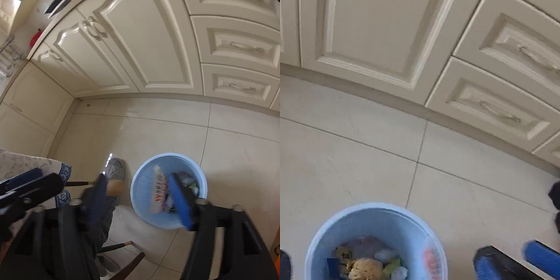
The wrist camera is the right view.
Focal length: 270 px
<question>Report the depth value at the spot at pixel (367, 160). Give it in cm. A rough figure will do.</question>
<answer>It's roughly 73 cm from the lens.</answer>
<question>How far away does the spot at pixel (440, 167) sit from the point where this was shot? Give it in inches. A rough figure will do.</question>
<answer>Close to 31 in.</answer>
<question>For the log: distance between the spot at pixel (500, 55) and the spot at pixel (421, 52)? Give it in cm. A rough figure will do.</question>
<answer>Roughly 17 cm.</answer>
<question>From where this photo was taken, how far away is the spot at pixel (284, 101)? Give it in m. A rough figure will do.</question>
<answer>Estimated at 0.74 m.</answer>
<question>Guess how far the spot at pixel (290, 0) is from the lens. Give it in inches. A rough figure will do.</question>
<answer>Maybe 20 in.</answer>
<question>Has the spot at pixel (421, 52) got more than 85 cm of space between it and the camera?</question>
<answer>no</answer>
